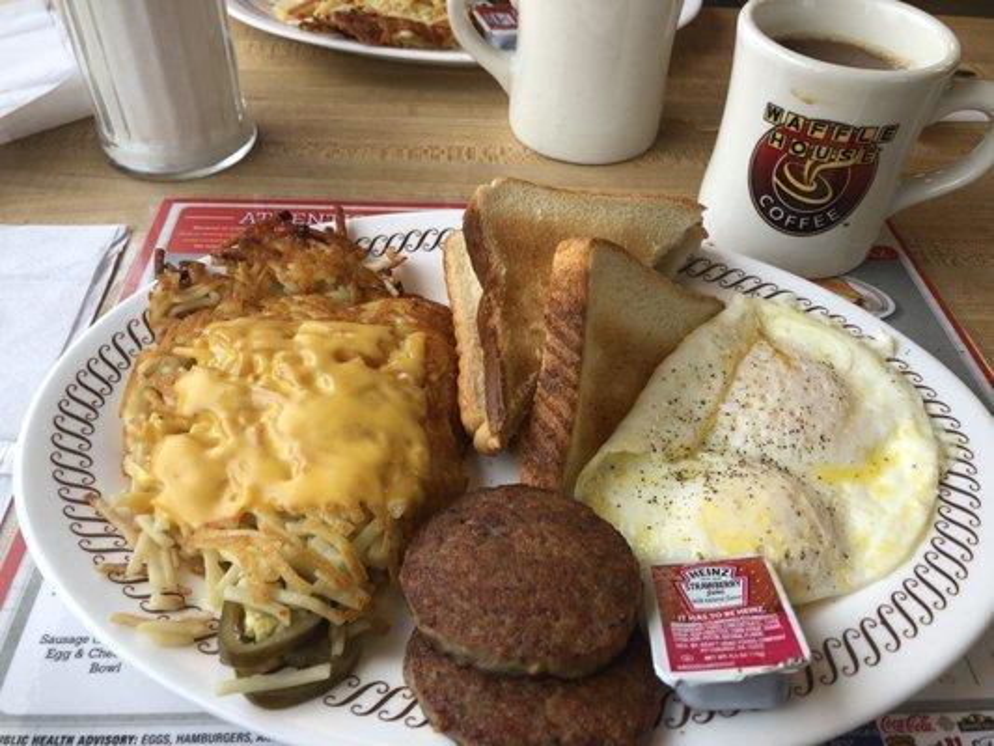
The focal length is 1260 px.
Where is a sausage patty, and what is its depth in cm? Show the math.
Location: (523, 584)
Edge pixels: (405, 560), (638, 607)
Size in pixels = sqrt((638 - 405)^2 + (607 - 560)^2) = 238 px
True size: about 7.0 cm
Distance = focal length * true size / size in pixels = 1260 * 7.0 / 238 = 37.1 cm
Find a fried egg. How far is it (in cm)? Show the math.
Location: (771, 454)
Edge pixels: (603, 446), (938, 465)
Size in pixels = sqrt((938 - 603)^2 + (465 - 446)^2) = 336 px
True size: about 11.5 cm
Distance = focal length * true size / size in pixels = 1260 * 11.5 / 336 = 43.1 cm
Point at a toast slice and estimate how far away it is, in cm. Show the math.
Location: (526, 269)
Edge pixels: (483, 388), (618, 196)
Size in pixels = sqrt((618 - 483)^2 + (388 - 196)^2) = 235 px
True size: about 9.0 cm
Distance = focal length * true size / size in pixels = 1260 * 9.0 / 235 = 48.3 cm
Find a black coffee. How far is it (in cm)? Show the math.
Location: (840, 53)
Edge pixels: (776, 40), (907, 66)
Size in pixels = sqrt((907 - 776)^2 + (66 - 40)^2) = 134 px
True size: about 5.4 cm
Distance = focal length * true size / size in pixels = 1260 * 5.4 / 134 = 50.8 cm
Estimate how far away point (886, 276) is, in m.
0.56
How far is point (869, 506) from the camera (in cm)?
42.1
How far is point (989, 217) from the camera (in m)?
0.61
